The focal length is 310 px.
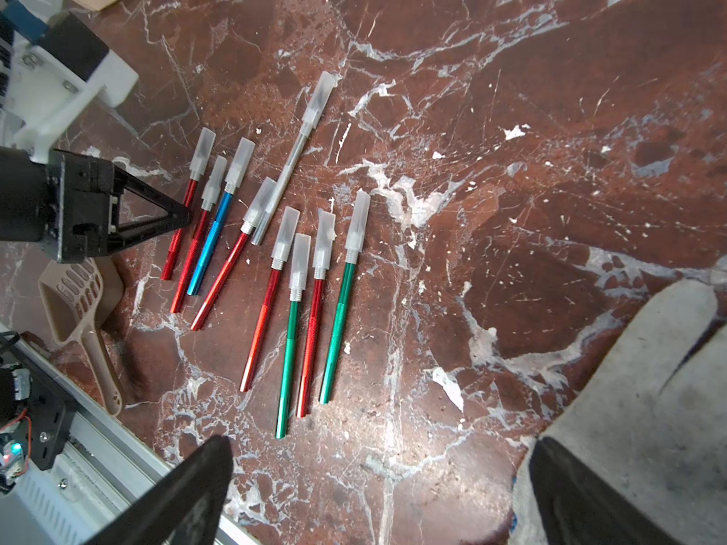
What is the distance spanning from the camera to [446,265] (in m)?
0.201

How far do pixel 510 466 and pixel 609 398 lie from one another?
0.063 meters

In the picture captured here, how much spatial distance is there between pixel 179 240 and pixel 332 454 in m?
0.233

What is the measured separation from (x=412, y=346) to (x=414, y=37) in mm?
218

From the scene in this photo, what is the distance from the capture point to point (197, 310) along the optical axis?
0.942ft

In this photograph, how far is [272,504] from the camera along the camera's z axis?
227 millimetres

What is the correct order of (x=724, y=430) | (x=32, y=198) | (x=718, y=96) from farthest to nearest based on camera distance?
(x=32, y=198), (x=718, y=96), (x=724, y=430)

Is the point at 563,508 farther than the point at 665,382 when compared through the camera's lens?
No

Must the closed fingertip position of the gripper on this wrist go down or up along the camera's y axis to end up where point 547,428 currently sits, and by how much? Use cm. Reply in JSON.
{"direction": "down", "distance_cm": 2.8}

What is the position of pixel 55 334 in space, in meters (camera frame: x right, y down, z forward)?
(-0.319, 0.060, 0.334)

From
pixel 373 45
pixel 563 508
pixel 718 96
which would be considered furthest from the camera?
pixel 373 45

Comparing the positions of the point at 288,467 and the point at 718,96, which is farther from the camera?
the point at 288,467

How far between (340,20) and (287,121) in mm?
92

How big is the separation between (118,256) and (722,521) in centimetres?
49.4

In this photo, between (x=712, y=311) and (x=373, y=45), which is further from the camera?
(x=373, y=45)

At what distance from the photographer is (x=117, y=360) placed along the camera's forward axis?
323 millimetres

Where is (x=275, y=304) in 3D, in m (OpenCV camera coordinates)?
(-0.071, 0.025, 0.252)

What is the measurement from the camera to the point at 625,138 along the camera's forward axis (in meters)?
0.169

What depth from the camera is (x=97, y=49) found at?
0.219m

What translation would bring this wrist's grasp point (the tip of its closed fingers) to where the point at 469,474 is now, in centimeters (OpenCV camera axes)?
(5.7, 6.0, 8.3)

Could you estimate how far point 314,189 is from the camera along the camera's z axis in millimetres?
254

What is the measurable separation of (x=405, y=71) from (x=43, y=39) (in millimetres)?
233

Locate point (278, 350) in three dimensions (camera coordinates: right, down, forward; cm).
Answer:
(-6.7, 5.7, 24.5)

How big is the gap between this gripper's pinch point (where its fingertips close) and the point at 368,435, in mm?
122

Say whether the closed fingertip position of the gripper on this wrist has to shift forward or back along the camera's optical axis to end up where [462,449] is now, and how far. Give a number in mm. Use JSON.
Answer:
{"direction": "forward", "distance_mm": 86}

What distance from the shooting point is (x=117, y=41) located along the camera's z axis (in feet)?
1.365

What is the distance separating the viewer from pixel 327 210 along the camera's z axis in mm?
246
